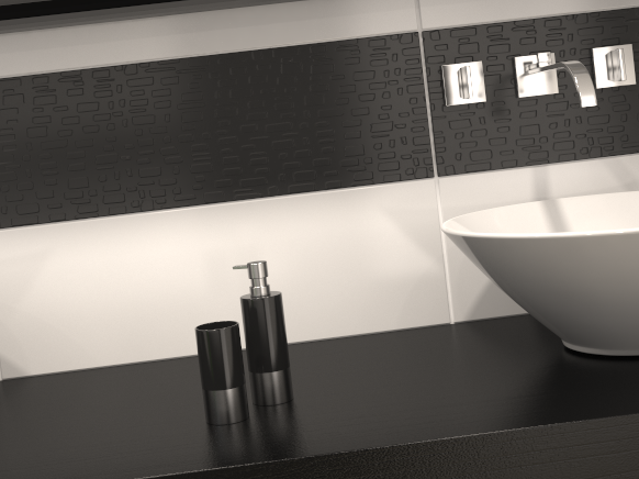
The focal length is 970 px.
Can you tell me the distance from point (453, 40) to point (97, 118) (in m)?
0.69

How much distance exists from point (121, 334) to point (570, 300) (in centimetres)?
83

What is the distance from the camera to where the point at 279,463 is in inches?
47.2

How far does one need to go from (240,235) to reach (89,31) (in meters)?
0.47

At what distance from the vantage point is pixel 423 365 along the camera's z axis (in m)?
1.59

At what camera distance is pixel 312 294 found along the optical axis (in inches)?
72.9

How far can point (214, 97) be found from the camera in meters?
1.80

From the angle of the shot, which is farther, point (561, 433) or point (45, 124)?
point (45, 124)

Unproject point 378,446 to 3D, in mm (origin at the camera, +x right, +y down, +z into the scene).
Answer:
(71, 251, 1210)

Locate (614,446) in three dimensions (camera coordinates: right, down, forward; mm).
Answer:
(361, 253, 1239)

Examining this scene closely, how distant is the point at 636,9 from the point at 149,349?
1.13 metres

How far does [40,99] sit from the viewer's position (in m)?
1.76

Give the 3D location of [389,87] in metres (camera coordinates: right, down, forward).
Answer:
(0.13, -0.29, 1.83)

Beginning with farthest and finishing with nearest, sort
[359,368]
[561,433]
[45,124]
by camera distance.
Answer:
[45,124]
[359,368]
[561,433]

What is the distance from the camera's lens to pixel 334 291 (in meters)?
1.86

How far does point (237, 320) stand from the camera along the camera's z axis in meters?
1.84

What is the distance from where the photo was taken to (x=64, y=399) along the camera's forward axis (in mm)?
1610

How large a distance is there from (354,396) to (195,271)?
0.50 meters

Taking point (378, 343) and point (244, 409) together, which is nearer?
point (244, 409)

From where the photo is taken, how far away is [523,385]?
141 cm

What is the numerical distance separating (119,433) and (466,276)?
78 centimetres

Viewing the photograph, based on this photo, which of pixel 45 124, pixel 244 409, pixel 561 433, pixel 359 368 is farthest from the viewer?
pixel 45 124

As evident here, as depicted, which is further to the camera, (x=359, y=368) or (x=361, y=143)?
(x=361, y=143)
